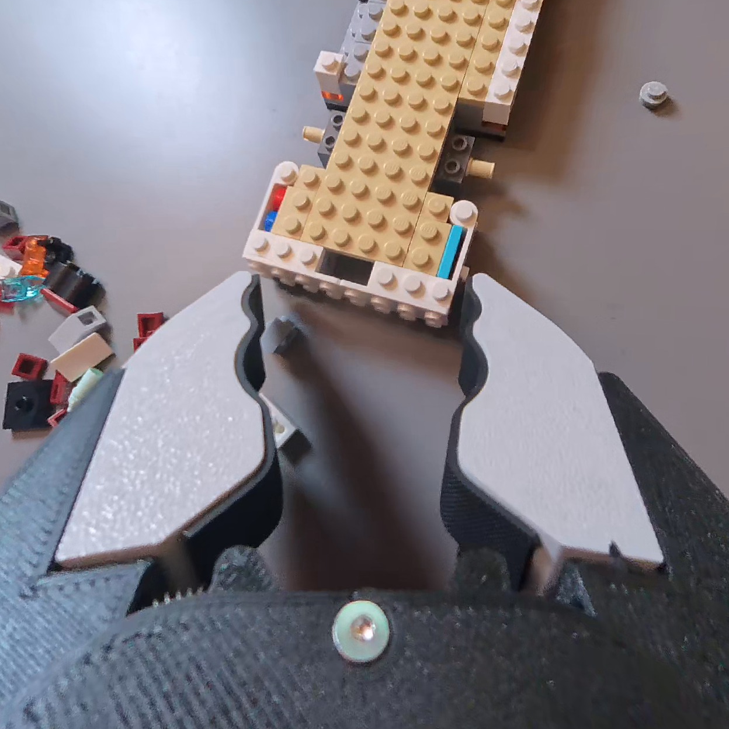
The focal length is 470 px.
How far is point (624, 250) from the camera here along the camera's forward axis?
0.462 feet

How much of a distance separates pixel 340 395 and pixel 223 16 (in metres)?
0.159

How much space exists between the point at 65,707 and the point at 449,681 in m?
0.036

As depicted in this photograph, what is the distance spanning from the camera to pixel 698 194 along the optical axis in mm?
139

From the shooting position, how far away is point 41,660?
0.180 ft

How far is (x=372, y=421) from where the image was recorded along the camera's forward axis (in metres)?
0.148

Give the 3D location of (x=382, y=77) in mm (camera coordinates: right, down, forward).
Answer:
(6, -91, 138)

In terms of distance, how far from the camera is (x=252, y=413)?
0.082 meters

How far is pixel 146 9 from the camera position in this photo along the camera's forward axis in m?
0.180

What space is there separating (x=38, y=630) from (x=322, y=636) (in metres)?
0.032

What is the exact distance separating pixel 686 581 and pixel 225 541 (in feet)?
0.200

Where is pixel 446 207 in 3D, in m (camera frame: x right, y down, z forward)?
(0.024, -0.046, 0.131)

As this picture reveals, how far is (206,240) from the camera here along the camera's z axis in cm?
16.4

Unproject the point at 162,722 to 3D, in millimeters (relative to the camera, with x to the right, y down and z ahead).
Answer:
(-18, 32, 48)

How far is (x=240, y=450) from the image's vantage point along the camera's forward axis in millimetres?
77

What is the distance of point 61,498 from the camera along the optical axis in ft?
0.228
